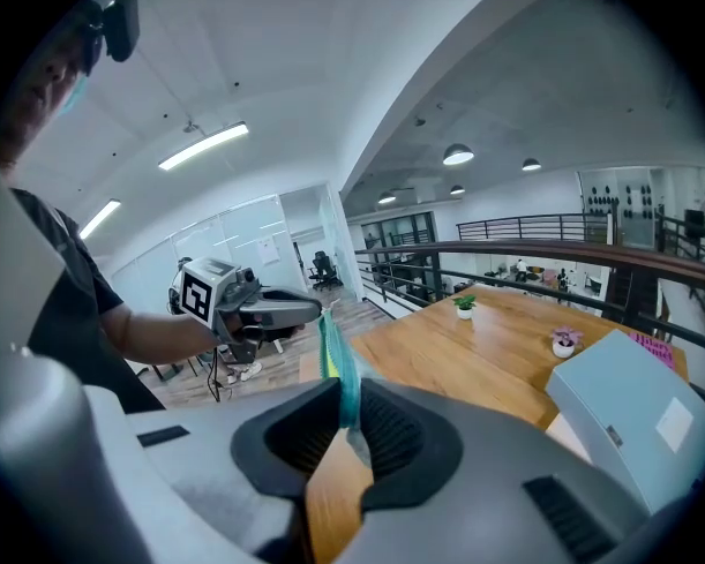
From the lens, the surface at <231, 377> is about 1.825 meters away.
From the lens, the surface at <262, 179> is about 2.584 meters away.
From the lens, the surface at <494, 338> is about 0.451 meters away.
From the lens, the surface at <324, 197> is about 3.275 meters away.
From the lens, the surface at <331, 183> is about 2.873 meters away.
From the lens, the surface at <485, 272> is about 6.940 meters away.
